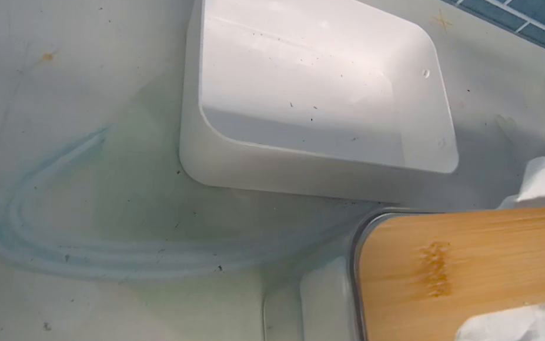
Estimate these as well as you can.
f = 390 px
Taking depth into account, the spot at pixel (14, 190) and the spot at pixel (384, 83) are 0.27 m apart.
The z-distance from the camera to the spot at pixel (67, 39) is 0.27 m.
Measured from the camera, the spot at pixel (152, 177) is 0.25 m away.
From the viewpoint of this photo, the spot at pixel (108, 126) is 0.25 m away.
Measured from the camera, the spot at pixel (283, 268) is 0.26 m away.
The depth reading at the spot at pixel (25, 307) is 0.21 m.
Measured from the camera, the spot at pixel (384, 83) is 0.35 m away.
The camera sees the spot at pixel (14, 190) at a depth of 0.23 m.
